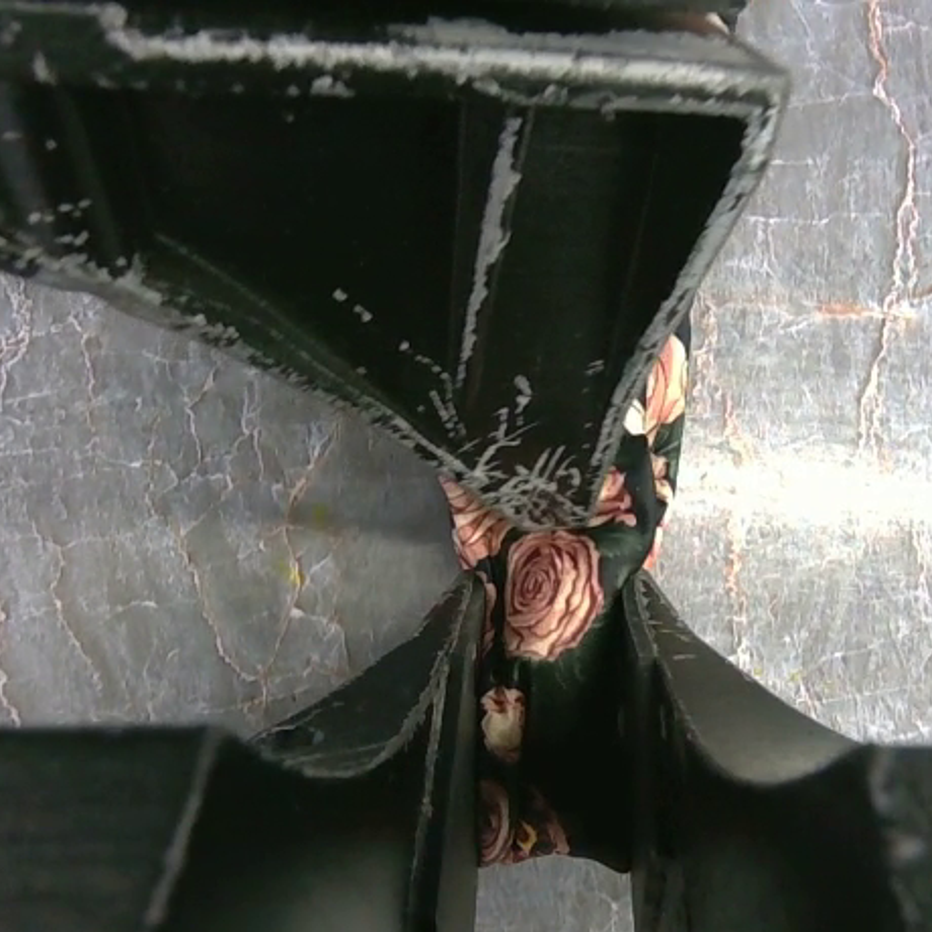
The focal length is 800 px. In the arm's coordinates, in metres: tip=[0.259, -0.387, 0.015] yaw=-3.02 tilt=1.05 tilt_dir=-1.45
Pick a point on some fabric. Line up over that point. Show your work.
Fabric: at (552, 750)
Spot straight below the gripper: (558, 588)
Gap right in the image ~ 0.000 m
Gap up in the image ~ -0.026 m
Image right, in the arm's axes = (cos(yaw), sin(yaw)) = (cos(-3.02), sin(-3.02)) = (-0.993, -0.121)
Image up, in the arm's axes = (-sin(yaw), cos(yaw)) = (0.121, -0.993)
Move = gap right * image right + gap up * image up = 0.000 * (-0.993, -0.121) + (-0.026) * (0.121, -0.993) = (-0.003, 0.026) m
Goal = tip + move = (0.259, -0.387) + (-0.003, 0.026) = (0.256, -0.361) m
Distance to move = sqrt((-0.003)**2 + 0.026**2) = 0.026 m
Already lined up (within 0.02 m)? 0.026 >= 0.02, so no
